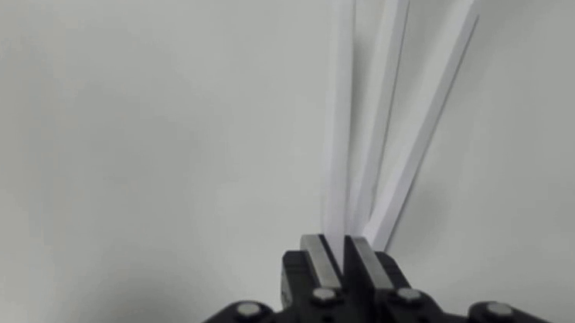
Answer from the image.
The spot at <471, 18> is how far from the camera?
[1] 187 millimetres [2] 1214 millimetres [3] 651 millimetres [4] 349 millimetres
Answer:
[1]
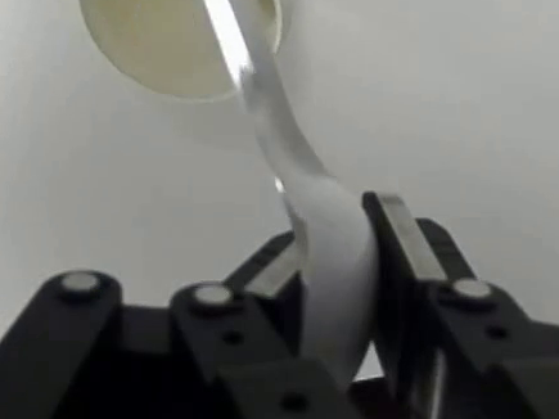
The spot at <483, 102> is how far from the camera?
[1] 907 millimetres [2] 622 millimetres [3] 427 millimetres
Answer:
[3]
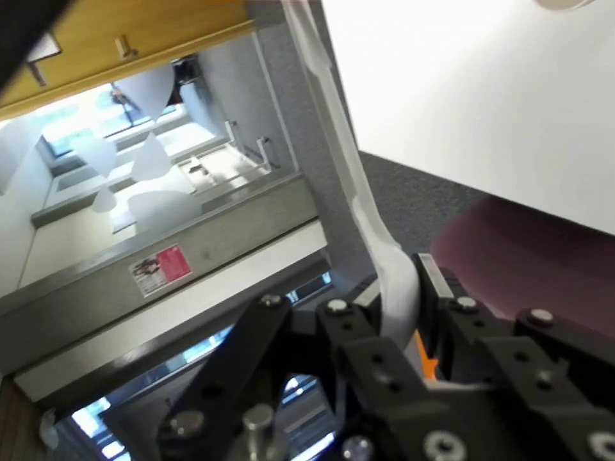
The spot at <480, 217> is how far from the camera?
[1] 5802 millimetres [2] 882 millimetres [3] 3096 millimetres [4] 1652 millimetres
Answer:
[2]
